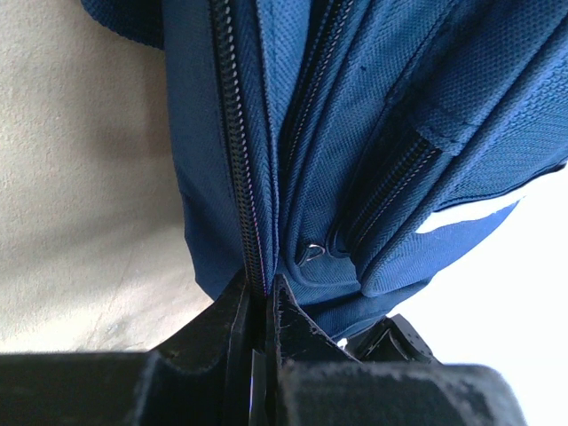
distance between the surface at (406, 276) and the zip track at pixel (237, 151): 0.110 m
the surface at (544, 367) distance from lens: 0.601 m
distance from camera to the zip track at pixel (237, 151): 0.090 m
